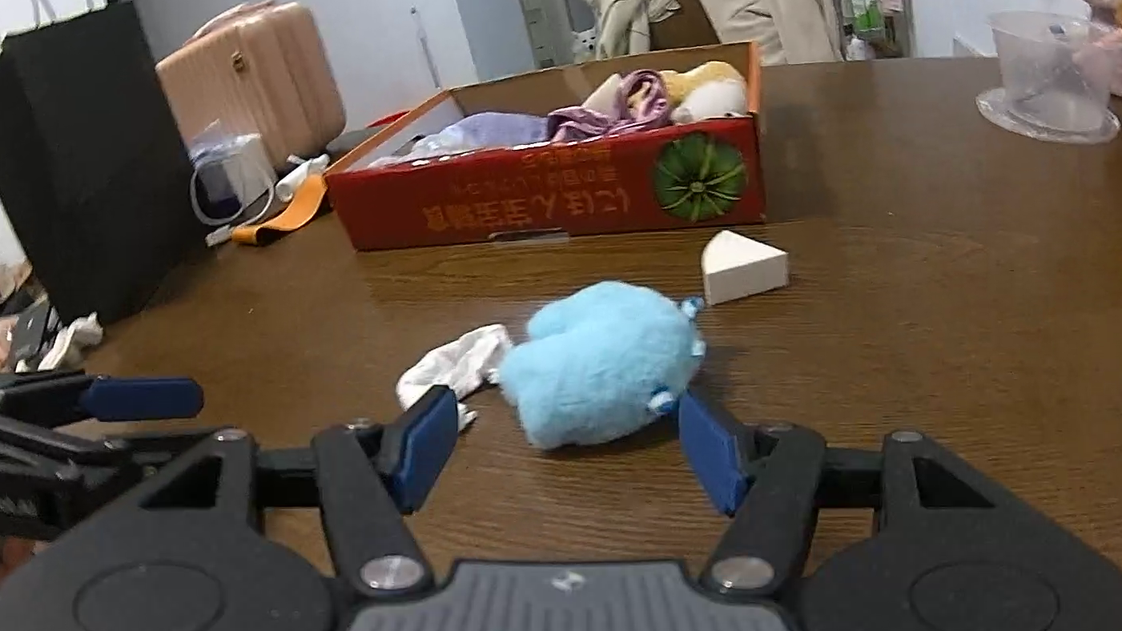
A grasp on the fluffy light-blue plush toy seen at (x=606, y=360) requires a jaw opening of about 0.08 meters.
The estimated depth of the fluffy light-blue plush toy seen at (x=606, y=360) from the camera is 0.23 meters.
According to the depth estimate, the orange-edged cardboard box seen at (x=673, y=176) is 0.35 meters from the camera.
